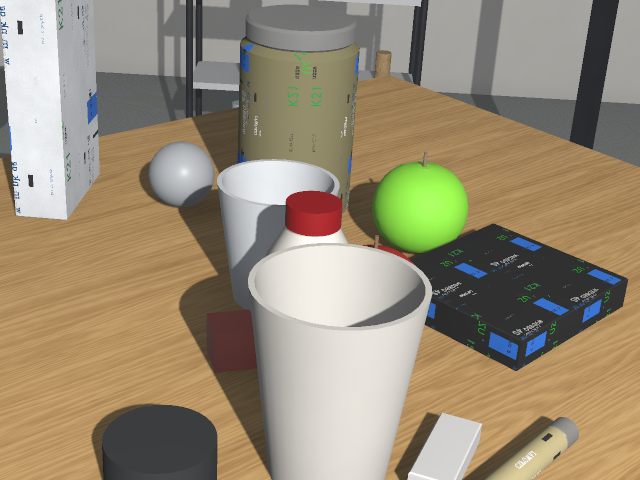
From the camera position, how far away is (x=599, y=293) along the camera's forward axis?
2.178ft

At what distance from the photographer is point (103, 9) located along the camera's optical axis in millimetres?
3029

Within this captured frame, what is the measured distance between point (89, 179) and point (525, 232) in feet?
1.099

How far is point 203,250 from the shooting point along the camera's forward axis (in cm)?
73.6

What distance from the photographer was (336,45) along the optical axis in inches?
28.52

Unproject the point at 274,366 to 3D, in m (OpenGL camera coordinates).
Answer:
(-0.020, -0.056, -0.471)

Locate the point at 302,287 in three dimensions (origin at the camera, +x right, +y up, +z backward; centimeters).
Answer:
(-0.9, -2.3, -52.0)

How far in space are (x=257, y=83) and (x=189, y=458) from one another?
32.4cm

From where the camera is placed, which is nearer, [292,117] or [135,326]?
[135,326]

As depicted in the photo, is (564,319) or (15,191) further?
(15,191)

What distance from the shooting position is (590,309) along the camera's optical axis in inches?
25.98

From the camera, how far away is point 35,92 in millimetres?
727

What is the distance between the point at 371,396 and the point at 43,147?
1.230ft

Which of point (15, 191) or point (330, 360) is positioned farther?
point (15, 191)

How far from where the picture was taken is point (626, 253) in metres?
0.769

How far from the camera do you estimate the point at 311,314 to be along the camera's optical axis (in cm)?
52.7

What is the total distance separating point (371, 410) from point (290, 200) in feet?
0.438
